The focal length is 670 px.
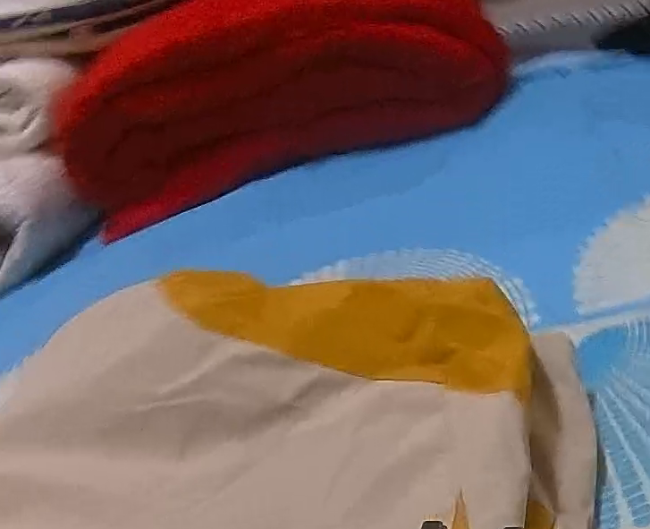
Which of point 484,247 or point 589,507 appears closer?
point 589,507

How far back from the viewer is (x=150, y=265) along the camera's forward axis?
30.59 inches

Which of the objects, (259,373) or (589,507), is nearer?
(589,507)

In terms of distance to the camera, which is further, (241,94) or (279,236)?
(241,94)

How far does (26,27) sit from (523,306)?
0.861 meters

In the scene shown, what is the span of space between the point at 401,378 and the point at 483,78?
57.9cm

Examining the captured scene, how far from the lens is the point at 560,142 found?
658 mm

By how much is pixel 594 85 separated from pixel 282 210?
423mm

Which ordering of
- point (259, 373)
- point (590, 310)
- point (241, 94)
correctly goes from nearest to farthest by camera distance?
point (259, 373), point (590, 310), point (241, 94)

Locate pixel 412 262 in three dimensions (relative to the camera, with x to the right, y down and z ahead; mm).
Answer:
(71, -2, 547)

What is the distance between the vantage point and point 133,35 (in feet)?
2.819

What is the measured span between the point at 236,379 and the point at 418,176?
45.0cm

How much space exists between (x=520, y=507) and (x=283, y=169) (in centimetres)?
70.3

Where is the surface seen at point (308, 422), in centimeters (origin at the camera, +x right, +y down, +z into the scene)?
(-0.8, 6.7, 28.6)

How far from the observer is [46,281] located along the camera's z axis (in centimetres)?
91.1

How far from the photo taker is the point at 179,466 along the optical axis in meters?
0.280

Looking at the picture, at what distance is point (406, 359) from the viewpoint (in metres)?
0.303

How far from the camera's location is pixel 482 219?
0.568 m

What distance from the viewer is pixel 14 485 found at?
0.292 metres

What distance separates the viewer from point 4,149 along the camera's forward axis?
923mm

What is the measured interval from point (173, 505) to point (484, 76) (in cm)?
66.3

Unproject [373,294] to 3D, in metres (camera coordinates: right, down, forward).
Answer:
(0.024, 0.015, 0.330)

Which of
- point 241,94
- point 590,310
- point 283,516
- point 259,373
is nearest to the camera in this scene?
point 283,516
